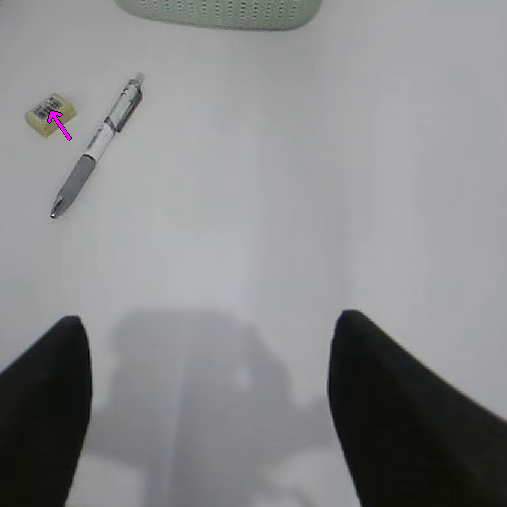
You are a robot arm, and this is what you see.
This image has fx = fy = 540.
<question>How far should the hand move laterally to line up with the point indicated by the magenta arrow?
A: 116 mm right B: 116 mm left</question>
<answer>B</answer>
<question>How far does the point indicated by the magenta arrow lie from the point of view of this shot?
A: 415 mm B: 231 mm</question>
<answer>A</answer>
